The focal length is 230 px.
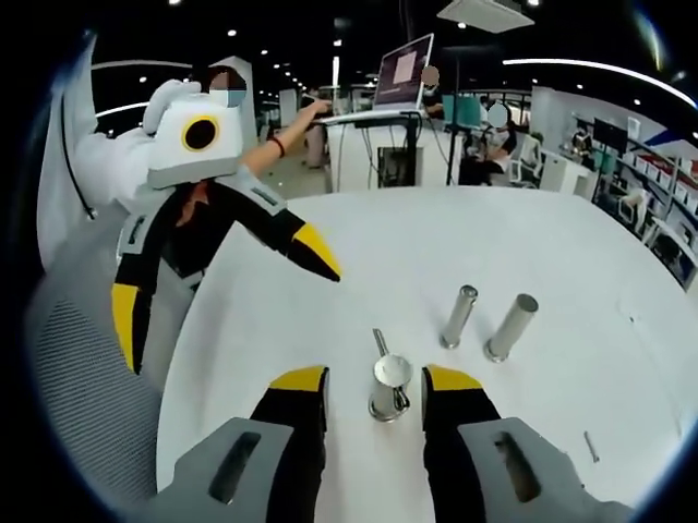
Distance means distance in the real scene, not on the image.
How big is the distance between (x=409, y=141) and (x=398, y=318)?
705 millimetres

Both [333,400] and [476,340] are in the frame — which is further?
[476,340]

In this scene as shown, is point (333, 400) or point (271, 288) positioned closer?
point (333, 400)

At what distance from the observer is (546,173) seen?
220.8 cm

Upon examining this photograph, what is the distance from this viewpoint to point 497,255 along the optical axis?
28.7cm

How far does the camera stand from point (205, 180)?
149 mm

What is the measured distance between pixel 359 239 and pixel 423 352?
0.630ft

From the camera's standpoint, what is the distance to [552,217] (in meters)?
0.401

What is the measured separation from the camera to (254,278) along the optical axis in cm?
26.7

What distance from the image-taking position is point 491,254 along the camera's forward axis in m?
0.290

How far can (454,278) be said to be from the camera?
0.836 ft

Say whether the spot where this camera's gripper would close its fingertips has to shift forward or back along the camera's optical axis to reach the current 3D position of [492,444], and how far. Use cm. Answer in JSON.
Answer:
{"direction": "back", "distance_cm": 8.1}

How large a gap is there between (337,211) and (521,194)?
0.509 metres

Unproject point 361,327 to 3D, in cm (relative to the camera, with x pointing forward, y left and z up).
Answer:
(20.7, 0.1, -5.5)

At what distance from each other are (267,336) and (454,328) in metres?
0.165

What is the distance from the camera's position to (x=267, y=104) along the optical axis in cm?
370.6

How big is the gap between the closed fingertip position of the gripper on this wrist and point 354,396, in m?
0.046

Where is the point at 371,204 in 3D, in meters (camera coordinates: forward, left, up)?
(0.428, -0.017, 0.119)

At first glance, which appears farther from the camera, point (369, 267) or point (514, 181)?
point (514, 181)

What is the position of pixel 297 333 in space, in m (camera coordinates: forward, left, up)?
(0.202, 0.060, -0.062)

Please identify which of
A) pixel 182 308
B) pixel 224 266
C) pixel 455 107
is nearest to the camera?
pixel 182 308

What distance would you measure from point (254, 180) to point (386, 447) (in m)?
0.230

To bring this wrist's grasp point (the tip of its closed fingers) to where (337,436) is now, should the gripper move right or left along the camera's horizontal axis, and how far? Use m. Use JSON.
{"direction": "left", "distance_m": 0.021}

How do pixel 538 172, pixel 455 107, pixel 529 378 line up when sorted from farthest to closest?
pixel 538 172 → pixel 455 107 → pixel 529 378

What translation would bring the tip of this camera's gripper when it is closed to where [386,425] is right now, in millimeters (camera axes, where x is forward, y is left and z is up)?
(9, -13, -49)

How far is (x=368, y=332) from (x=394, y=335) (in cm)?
2.3

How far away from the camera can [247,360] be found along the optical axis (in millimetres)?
177
